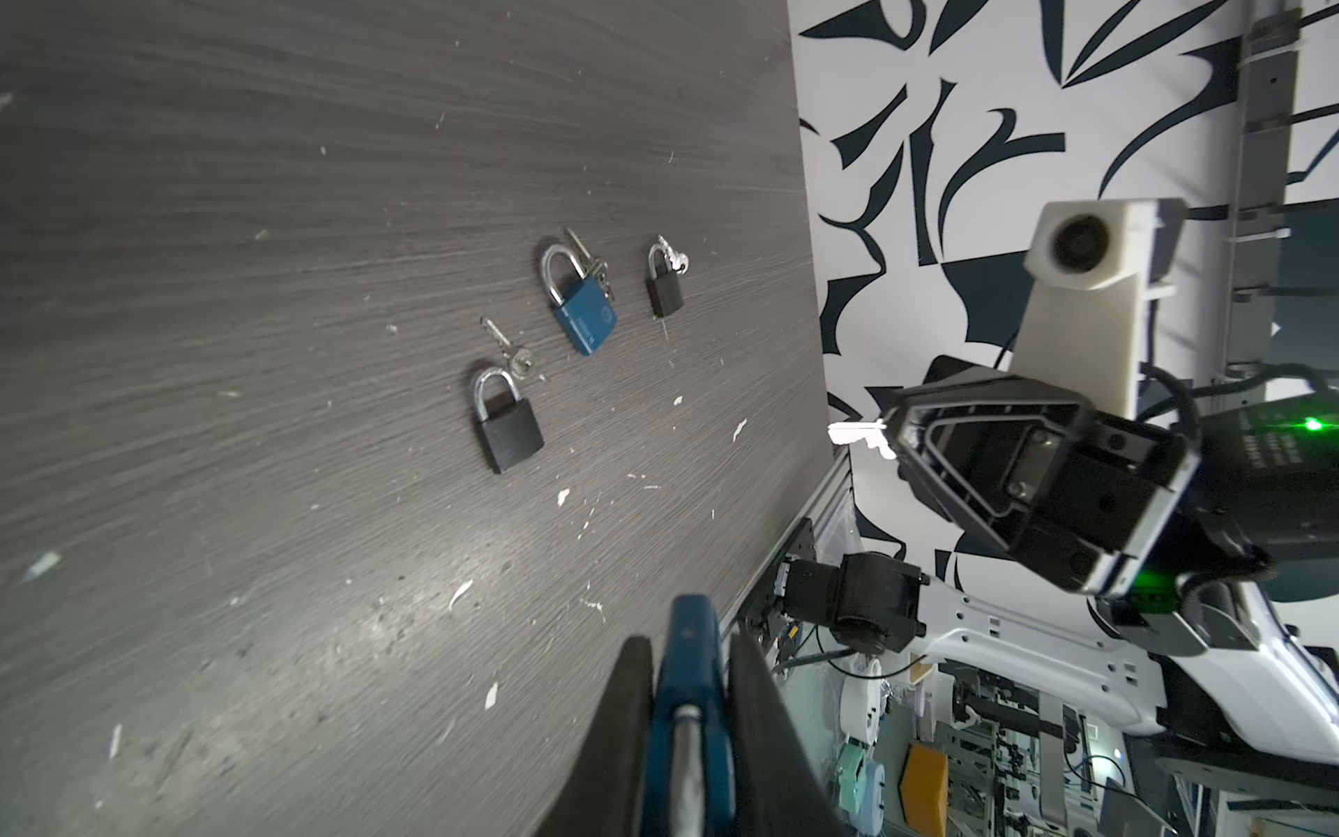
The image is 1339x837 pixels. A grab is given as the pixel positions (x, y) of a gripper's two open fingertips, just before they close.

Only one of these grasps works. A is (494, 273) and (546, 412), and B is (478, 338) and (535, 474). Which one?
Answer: B

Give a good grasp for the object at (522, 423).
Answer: [[458, 444], [534, 394]]

